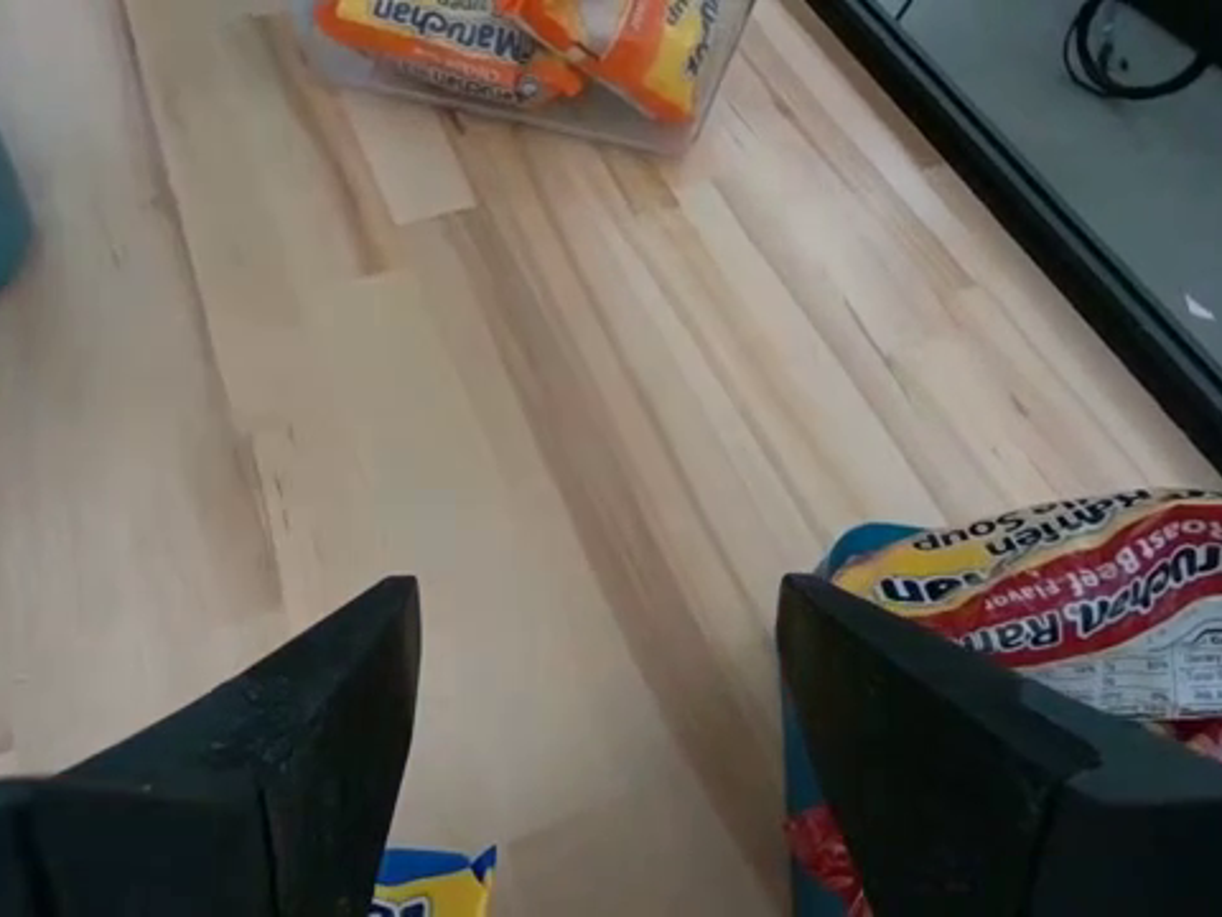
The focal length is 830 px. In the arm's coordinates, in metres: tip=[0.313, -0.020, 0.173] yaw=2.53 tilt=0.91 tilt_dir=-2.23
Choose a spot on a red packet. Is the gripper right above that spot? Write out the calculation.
Red packet: at (1149, 612)
Spot straight below the gripper: (536, 815)
Error right in the image ≈ 0.130 m
Error up in the image ≈ 0.025 m
Image right, in the arm's axes = (cos(yaw), sin(yaw)) = (cos(2.53), sin(2.53)) = (-0.819, 0.574)
Image up, in the arm's axes = (-sin(yaw), cos(yaw)) = (-0.574, -0.819)
Move = error right × image right + error up × image up = 0.130 × (-0.819, 0.574) + 0.025 × (-0.574, -0.819) = (-0.121, 0.054) m
New position = tip + move = (0.313, -0.020) + (-0.121, 0.054) = (0.192, 0.034) m
Distance to move = √((-0.121)² + 0.054²) = 0.133 m
Lined up (within 0.02 m)? 0.133 ≥ 0.02, so no
